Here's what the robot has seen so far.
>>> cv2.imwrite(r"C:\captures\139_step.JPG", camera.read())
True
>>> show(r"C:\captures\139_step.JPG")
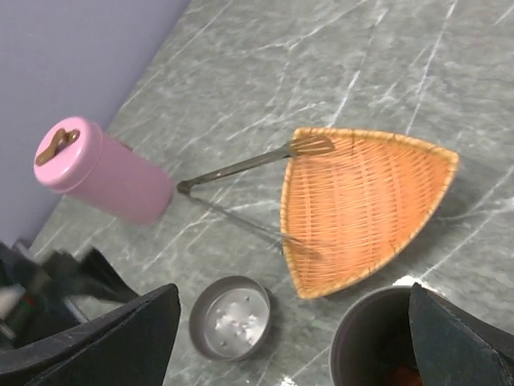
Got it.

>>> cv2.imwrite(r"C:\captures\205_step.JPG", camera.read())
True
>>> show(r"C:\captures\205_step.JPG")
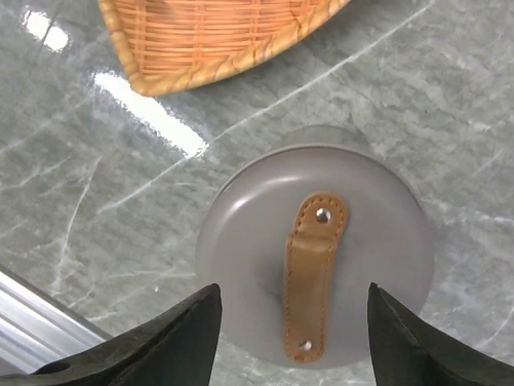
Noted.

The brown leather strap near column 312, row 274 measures 0.7 in across.
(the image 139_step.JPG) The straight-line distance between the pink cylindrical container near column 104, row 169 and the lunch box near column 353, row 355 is 16.9 in.
